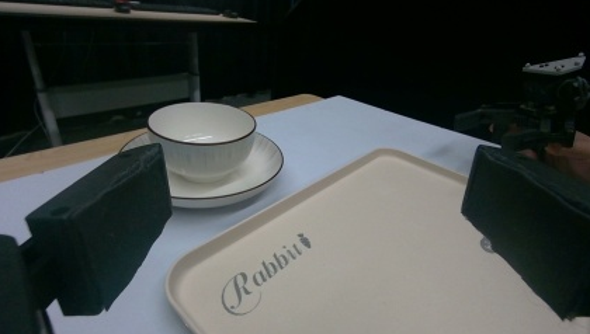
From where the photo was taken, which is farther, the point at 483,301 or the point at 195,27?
the point at 195,27

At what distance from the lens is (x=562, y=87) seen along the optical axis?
14.78 inches

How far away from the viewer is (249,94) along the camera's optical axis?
2664 millimetres

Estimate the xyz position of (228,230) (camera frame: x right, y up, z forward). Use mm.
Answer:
(-59, -56, 269)

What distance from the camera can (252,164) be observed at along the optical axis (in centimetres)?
38.8

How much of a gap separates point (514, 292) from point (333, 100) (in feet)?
1.755

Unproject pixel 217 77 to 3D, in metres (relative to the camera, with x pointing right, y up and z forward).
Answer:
(-0.621, 0.711, 2.428)

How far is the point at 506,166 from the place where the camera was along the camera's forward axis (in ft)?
0.245

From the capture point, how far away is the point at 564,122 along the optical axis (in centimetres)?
37.7

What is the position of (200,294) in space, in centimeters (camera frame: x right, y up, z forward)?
(-7.0, -9.4, 22.4)

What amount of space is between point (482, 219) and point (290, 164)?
34.1 cm

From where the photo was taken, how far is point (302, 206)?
0.332 m

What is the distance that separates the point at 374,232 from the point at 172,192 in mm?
213

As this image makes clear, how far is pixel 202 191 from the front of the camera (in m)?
0.328

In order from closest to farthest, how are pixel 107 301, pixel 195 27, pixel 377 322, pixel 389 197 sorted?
pixel 107 301 → pixel 377 322 → pixel 389 197 → pixel 195 27

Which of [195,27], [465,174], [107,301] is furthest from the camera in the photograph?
[195,27]

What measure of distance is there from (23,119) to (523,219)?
6.523 feet

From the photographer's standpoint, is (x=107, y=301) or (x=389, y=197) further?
(x=389, y=197)

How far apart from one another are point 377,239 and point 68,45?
75.25 inches

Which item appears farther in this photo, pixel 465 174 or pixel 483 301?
pixel 465 174

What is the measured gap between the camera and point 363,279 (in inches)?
10.01

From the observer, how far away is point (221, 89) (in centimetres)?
249.3

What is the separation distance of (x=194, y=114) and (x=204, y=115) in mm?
12
